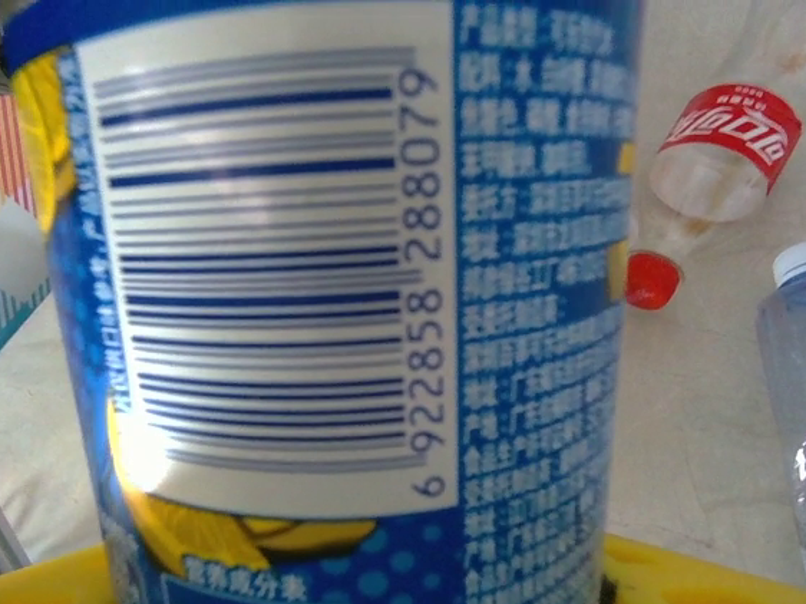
Query: Knock the red cap at pixel (654, 276) into the white cap at pixel (800, 258): which way does the white cap at pixel (800, 258) go on camera, right or left?
Result: Right.
Query: If the white cap at pixel (800, 258) tows the red cap at pixel (654, 276) behind it, which way is the pair heading in the image, right or left?
Result: Right.
